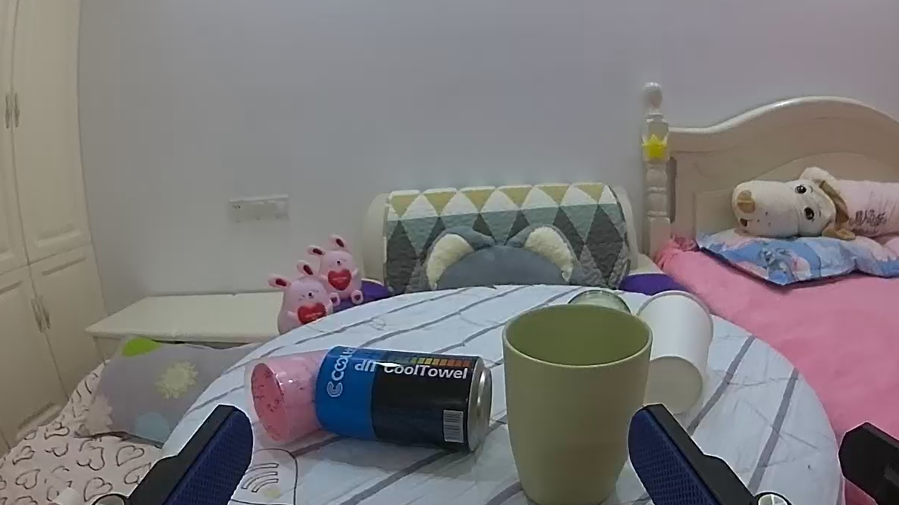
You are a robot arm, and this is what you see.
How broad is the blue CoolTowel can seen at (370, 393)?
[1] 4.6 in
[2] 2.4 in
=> [2] 2.4 in
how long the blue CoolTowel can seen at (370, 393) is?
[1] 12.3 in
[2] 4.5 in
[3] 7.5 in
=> [2] 4.5 in
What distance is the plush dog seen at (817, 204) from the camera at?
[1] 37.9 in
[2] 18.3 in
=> [1] 37.9 in
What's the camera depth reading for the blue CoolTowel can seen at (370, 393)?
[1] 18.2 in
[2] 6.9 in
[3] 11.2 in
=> [3] 11.2 in
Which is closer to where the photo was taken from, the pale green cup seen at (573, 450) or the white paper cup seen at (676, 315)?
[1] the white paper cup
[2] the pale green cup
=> [2] the pale green cup
